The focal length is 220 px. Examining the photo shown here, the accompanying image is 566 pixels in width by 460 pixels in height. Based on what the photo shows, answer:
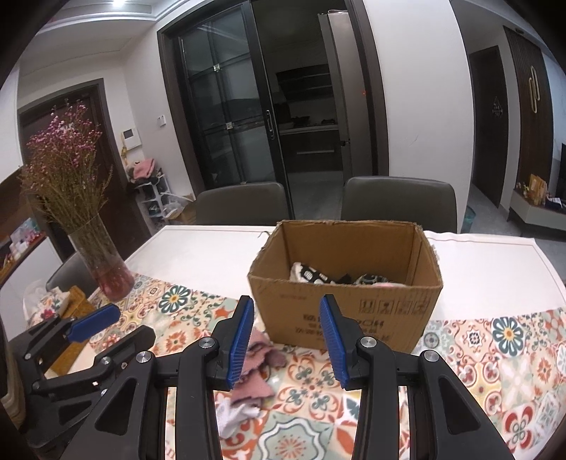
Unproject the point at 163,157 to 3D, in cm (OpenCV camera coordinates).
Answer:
(-111.7, -78.2, 165.0)

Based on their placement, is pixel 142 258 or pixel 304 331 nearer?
pixel 304 331

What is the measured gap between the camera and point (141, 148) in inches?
65.07

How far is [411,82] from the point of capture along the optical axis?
818 millimetres

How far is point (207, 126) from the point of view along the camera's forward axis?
4.914ft

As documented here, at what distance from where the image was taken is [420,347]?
27.2 cm

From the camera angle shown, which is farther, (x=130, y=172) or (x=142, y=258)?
(x=130, y=172)

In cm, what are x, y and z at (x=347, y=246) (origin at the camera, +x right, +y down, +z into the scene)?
(10.2, 0.4, 35.6)

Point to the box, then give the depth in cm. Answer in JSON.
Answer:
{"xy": [377, 321], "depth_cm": 23.5}

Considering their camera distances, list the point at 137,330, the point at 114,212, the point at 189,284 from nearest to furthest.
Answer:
the point at 137,330 < the point at 189,284 < the point at 114,212

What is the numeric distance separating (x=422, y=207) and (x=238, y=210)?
60.5cm

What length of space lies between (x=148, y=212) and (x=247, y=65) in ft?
5.21

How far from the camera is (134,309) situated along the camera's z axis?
0.45 m

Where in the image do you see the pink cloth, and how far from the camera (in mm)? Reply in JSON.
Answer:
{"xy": [256, 372], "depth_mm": 277}

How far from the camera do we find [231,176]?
67.80 inches

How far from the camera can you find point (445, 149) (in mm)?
962

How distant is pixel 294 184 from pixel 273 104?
1936 mm

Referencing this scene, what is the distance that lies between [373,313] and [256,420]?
219 mm

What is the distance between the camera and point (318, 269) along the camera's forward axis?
401mm
